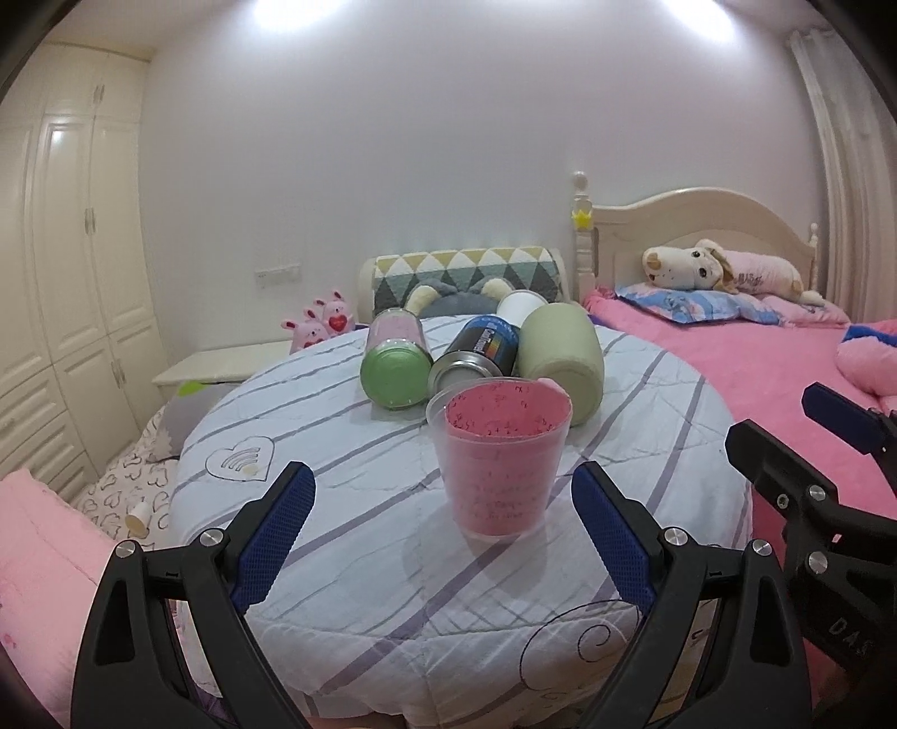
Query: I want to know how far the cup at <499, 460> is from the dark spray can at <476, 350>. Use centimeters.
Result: 13.3cm
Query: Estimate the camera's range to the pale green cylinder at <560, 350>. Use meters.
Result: 0.241m
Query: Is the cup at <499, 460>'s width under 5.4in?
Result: yes
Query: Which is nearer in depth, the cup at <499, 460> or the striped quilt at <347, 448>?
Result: the cup
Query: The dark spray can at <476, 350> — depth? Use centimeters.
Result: 26.3cm
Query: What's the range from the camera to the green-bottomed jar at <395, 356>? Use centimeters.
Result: 29.2cm
